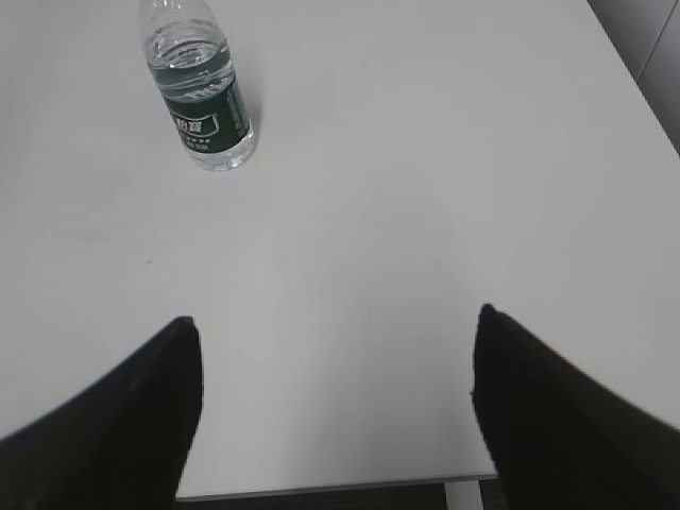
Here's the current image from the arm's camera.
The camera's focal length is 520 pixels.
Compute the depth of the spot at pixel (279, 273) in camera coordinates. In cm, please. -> 38.1 centimeters
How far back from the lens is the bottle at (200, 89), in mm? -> 373 millimeters
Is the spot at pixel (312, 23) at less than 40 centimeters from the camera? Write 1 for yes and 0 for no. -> 0
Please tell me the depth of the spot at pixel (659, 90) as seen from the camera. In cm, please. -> 50.7 centimeters
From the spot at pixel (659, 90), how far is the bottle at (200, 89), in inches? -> 16.9 inches
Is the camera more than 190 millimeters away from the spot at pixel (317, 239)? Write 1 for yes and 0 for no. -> 1
